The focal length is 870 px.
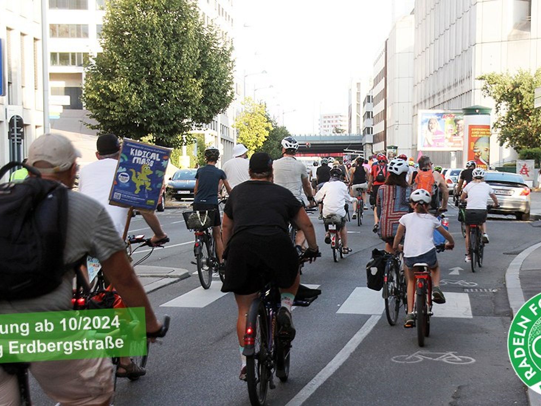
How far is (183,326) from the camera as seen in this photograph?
9200 millimetres

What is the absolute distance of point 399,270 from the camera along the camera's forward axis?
9407 mm

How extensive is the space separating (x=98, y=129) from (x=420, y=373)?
115 ft

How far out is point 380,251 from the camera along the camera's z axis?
9.31m

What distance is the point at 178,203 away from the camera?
36988 millimetres

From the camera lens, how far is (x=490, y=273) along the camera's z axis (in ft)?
46.7

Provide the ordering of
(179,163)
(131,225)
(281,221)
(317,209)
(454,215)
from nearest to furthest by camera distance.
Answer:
(281,221) < (317,209) < (131,225) < (454,215) < (179,163)

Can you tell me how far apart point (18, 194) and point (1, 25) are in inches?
1400

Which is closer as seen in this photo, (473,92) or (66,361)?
(66,361)

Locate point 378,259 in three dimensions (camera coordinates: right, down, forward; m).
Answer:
(1.15, 0.59, 9.16)

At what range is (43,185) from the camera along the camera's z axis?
325 cm

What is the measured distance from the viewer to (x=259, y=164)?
668cm

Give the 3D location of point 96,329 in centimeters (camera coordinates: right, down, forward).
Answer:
(-73, 53, 365)

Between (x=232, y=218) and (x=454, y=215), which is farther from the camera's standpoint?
(x=454, y=215)

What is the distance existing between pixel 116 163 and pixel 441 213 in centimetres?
634

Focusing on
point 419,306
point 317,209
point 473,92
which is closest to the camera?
point 419,306

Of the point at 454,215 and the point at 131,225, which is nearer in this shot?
the point at 131,225

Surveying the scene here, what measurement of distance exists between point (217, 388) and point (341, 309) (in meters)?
4.04

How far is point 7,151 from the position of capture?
36586mm

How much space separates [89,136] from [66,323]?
189ft

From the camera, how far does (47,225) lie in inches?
126

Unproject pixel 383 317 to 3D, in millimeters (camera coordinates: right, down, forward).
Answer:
(1300, 1314, 9986)

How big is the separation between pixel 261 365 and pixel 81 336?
2.77 meters
